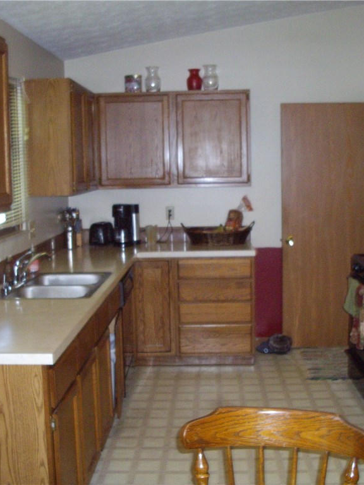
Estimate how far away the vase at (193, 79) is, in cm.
554.1
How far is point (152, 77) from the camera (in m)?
5.525
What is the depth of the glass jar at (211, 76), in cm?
553.4
